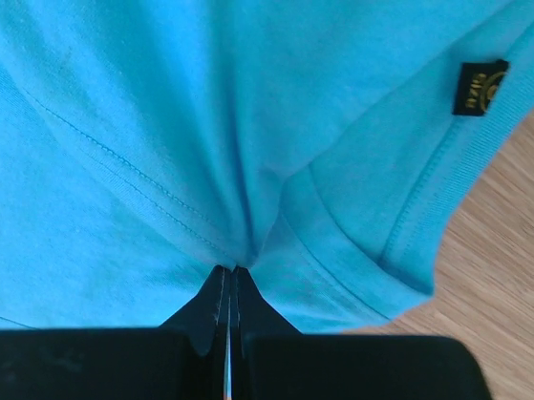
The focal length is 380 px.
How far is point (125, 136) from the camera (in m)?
0.13
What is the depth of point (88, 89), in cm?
12.0
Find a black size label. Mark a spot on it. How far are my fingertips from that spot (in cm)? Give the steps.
Where the fingertips would meet: pixel (230, 274), depth ~ 14.9 cm
Black size label: pixel (480, 78), depth ~ 11.7 cm
Forward = object depth - fingertip depth = 11.7 - 14.9 = -3.2 cm
Right of the fingertips ~ 8.0 cm
Down from the fingertips ~ -6.5 cm
Distance = sqrt(forward**2 + right**2 + down**2) = sqrt((-3.2)**2 + 8.0**2 + (-6.5)**2) = 10.8 cm
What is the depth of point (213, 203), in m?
0.14
